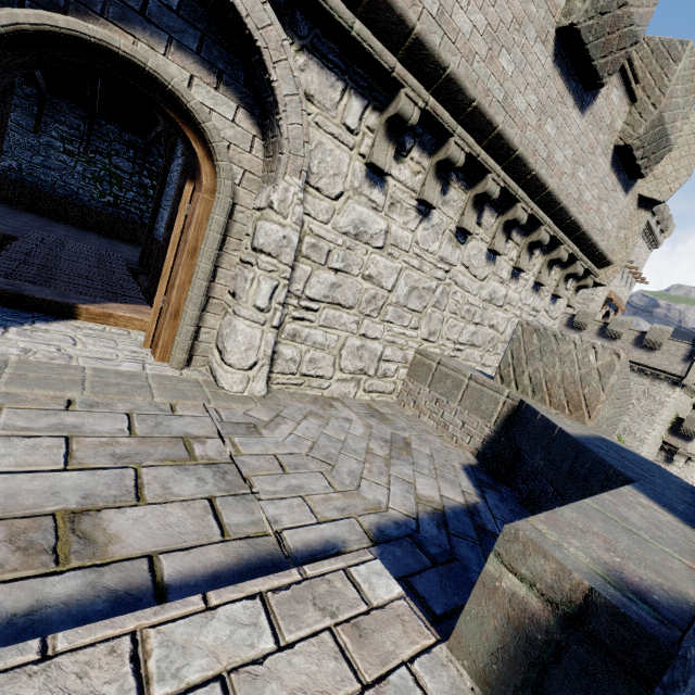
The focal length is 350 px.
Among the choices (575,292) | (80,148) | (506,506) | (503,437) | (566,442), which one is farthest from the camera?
(80,148)

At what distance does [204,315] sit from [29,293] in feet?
7.03

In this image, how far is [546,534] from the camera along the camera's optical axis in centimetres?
116

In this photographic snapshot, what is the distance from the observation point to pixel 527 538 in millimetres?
1103

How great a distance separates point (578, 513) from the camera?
1.43 meters

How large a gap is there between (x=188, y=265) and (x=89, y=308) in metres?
1.71

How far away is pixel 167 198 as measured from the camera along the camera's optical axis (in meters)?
10.2

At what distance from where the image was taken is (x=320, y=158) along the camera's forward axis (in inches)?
156

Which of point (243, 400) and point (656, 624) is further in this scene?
point (243, 400)

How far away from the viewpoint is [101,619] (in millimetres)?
1424

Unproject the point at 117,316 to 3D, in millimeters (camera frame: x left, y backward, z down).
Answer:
(3147, -4762, -424)

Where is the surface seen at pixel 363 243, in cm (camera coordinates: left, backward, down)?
(-21, -469, -140)

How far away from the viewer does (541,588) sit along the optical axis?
1052mm

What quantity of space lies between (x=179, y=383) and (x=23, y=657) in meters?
3.11

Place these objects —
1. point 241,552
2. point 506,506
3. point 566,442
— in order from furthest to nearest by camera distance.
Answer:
point 506,506 → point 566,442 → point 241,552

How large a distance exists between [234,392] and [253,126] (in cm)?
296

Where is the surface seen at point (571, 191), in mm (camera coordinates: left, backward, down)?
(-4167, -6457, -2896)

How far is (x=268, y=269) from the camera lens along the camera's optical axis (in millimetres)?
3789

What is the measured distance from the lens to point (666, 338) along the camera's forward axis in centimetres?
3011

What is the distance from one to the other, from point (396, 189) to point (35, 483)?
15.3ft

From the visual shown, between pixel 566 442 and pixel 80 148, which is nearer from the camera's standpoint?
pixel 566 442

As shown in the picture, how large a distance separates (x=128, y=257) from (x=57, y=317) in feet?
29.8

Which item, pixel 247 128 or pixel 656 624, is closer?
pixel 656 624
